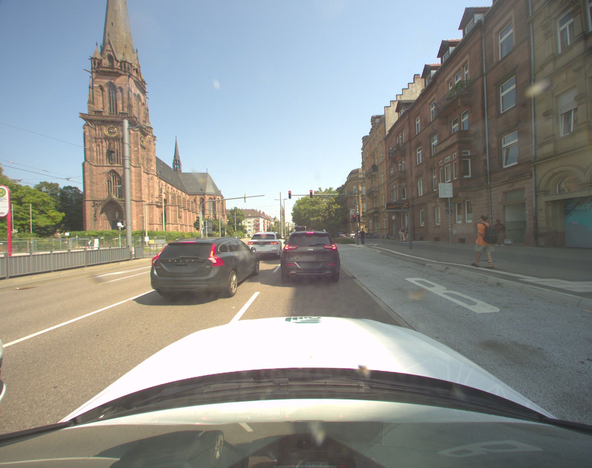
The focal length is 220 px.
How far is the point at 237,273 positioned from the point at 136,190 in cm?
6780

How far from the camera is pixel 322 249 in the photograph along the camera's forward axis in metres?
6.38

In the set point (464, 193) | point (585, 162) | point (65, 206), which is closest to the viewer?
point (585, 162)

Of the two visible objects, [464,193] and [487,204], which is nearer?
[487,204]

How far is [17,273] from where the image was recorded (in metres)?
8.40

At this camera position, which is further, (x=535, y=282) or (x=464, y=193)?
(x=464, y=193)

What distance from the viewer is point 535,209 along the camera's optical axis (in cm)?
1270

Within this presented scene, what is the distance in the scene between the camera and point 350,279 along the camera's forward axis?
6.69 m

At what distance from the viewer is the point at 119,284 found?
7.53 m

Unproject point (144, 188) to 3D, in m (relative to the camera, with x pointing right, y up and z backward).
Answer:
(-44.78, 12.64, -63.71)

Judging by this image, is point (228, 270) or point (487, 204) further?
point (487, 204)

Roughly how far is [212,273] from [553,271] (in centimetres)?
931

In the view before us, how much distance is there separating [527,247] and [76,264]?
2395 centimetres

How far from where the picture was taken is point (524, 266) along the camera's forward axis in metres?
7.53

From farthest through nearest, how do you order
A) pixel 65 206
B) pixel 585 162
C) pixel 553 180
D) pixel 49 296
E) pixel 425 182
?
pixel 65 206
pixel 425 182
pixel 553 180
pixel 585 162
pixel 49 296

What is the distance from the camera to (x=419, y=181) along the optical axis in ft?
84.7

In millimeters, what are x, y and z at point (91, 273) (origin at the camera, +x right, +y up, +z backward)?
(-10046, -1930, -10661)

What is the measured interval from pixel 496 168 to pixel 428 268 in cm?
1254

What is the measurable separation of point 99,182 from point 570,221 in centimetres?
8041

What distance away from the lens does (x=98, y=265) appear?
462 inches

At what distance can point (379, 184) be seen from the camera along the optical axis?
3904 cm

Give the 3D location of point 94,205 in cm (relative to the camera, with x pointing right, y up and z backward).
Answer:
(-5144, 683, -5541)

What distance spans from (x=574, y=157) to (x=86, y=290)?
21235 millimetres
